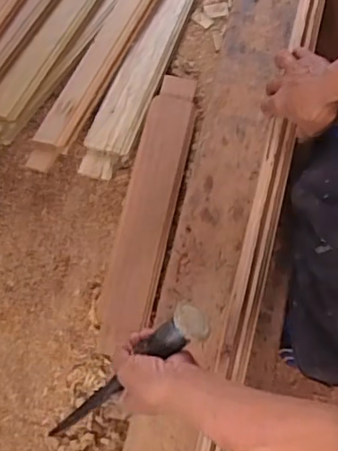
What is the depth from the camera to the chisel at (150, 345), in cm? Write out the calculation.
Opposite edges: (48, 433), (207, 326)
True size parallel to the image plane ≈ 23.5 cm
Apparent size = √((207 − 48)² + (433 − 326)²) = 192 px
Focal length ≈ 530 px
Depth = focal length × true size ÷ apparent size = 530 × 23.5 ÷ 192 = 64.9 cm
